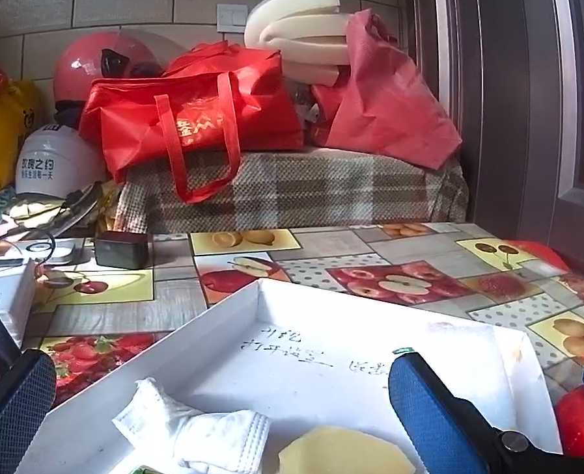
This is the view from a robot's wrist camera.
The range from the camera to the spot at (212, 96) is 685 mm.
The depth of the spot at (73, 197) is 716 mm.
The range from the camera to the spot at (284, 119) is 753 mm.
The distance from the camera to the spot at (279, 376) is 284 mm.
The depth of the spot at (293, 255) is 556 mm.
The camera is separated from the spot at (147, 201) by 701 mm.
